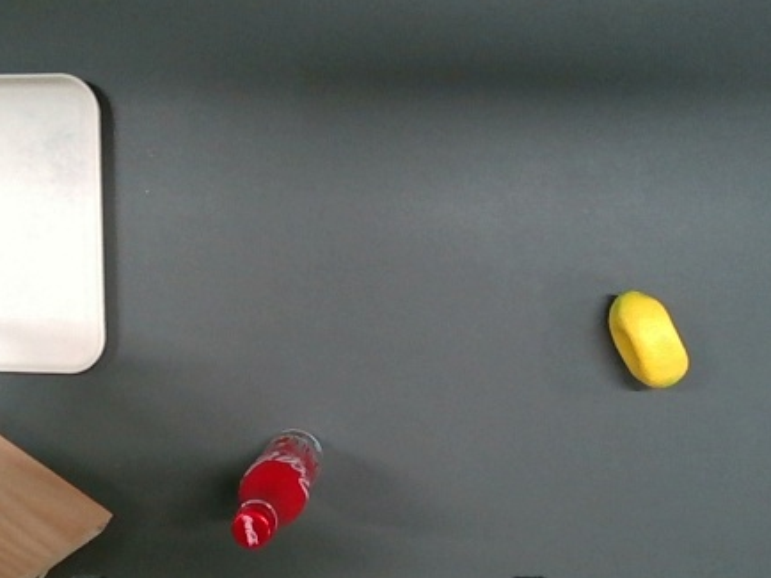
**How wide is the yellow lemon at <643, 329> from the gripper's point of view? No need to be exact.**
5 cm

